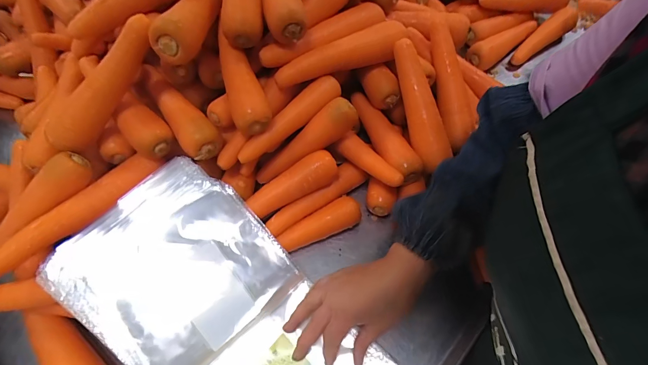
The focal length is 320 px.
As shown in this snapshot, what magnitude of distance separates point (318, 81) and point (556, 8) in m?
0.625

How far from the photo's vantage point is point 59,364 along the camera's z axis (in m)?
0.348

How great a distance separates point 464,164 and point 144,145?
38.0 cm

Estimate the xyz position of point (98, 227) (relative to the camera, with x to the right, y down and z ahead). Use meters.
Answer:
(-0.242, 0.048, 0.347)

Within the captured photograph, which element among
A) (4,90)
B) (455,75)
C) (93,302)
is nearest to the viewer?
(93,302)

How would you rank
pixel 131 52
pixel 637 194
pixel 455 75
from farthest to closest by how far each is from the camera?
pixel 455 75 > pixel 131 52 > pixel 637 194

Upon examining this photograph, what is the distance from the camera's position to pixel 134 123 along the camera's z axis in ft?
1.286

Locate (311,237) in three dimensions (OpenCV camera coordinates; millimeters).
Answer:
(-17, 72, 426)

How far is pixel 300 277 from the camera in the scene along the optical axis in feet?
1.301

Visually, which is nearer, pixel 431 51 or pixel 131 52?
pixel 131 52

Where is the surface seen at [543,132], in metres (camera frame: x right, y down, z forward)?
(0.146, -0.033, 0.215)

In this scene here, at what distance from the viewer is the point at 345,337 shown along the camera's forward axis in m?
0.366

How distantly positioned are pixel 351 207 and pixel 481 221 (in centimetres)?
16.0

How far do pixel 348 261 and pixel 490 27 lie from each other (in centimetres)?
56.3

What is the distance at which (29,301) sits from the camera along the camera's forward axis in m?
0.354

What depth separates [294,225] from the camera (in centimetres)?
42.7

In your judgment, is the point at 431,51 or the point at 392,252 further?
the point at 431,51

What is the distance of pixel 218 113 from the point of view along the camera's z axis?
1.357 feet

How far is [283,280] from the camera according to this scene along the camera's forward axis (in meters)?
0.385

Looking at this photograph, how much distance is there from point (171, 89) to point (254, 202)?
196 millimetres

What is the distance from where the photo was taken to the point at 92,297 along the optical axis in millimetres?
333

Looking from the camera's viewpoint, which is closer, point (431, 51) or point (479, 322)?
point (479, 322)

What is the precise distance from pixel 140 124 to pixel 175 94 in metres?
0.069
